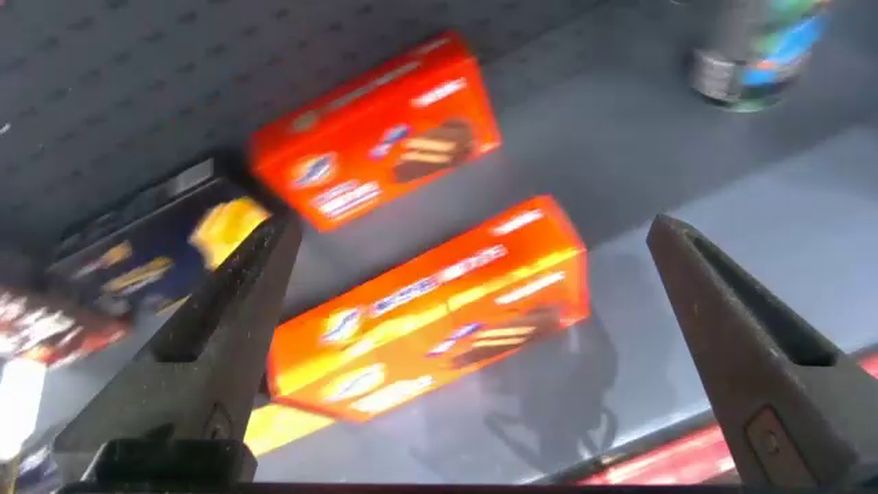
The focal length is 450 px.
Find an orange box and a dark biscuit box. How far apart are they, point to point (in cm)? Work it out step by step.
Orange box: at (431, 321), depth: about 23.3 cm
Dark biscuit box: at (139, 255), depth: about 36.4 cm
Difference in the image plane: about 24.4 cm
Depth difference = 36.4 - 23.3 = 13.1 cm
Total distance = sqrt(difference in the image plane^2 + depth difference^2) = sqrt(24.4^2 + 13.1^2) = 27.7 cm
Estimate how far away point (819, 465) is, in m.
0.069
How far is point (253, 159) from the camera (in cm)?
37.5
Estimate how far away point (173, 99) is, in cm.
31.5
